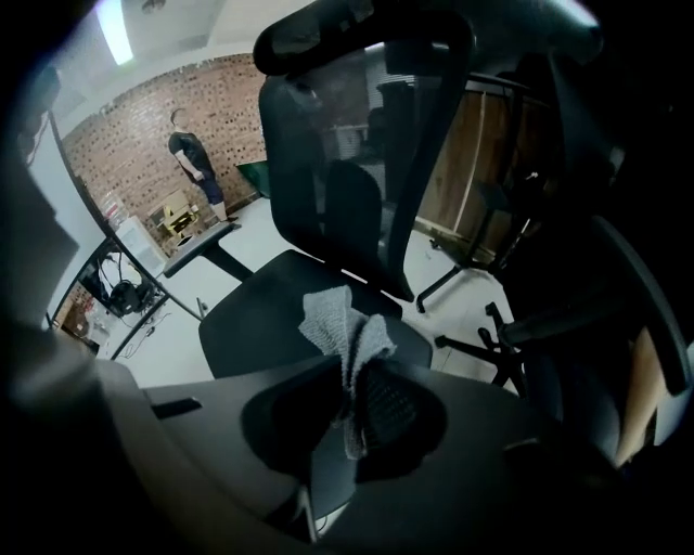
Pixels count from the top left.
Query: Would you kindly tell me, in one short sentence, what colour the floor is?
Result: The floor is white.
Query: Tell me the distance from the viewpoint to the seat @ <278, 314>. Report lengths in metres.
Result: 0.423
Query: How far does the spot at <278, 244> sit from the seat @ <278, 314>? Report lengths in metres.
Result: 1.293
Query: What's the depth of the spot at <272, 295> in this frame? Report lengths in metres.
Result: 0.464
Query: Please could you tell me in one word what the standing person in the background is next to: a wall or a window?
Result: Wall
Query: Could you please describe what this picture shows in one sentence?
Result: A gripper holds a piece of grey fabric in front of a black office chair, in a room where a person stands by a brick-patterned wall.
